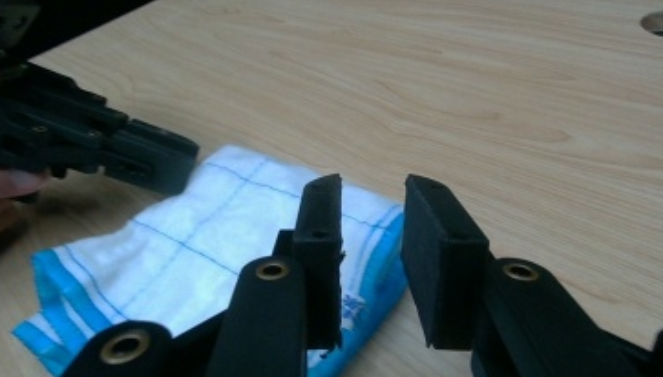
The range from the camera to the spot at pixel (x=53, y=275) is 0.179 m.
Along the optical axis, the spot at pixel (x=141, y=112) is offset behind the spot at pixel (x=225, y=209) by 0.123 m.
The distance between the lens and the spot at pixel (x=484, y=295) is 0.070 m.
